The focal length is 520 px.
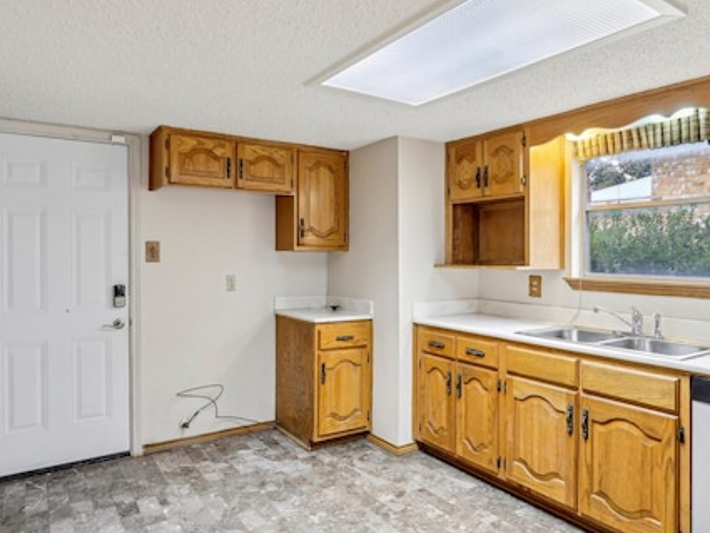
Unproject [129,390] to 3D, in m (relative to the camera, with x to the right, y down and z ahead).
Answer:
(-1.49, 0.81, 3.41)

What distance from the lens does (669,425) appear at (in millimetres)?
2189

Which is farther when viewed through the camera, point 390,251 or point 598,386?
point 390,251

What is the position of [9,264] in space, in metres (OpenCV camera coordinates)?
(-2.05, -0.01, 3.02)

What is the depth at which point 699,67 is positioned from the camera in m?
2.18

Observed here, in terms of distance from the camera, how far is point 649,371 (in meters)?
2.25

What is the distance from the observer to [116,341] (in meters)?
3.35

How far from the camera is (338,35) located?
6.07ft

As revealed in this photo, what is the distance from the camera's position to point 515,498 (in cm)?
287

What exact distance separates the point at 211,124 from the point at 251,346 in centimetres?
167

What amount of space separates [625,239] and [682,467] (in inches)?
52.2

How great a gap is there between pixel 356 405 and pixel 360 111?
2002mm

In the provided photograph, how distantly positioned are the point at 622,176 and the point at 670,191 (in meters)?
0.29

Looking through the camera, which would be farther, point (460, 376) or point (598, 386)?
point (460, 376)

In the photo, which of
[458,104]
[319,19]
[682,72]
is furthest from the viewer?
[458,104]

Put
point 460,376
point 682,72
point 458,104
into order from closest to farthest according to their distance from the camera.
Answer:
point 682,72 < point 458,104 < point 460,376

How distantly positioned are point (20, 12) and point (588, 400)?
2.75 metres

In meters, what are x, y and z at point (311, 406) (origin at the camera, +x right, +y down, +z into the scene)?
(-0.30, 0.94, 3.53)

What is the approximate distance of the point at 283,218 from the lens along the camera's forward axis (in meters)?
3.84

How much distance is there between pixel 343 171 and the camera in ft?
12.8

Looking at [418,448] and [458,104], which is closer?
[458,104]

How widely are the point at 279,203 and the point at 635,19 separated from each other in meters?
2.64

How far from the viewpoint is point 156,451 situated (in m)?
3.48
